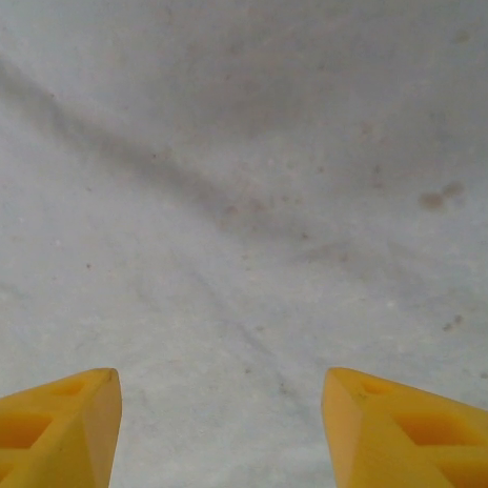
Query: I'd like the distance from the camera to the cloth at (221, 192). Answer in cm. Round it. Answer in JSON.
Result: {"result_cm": 15}
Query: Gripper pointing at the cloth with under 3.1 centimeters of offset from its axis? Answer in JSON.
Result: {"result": true}
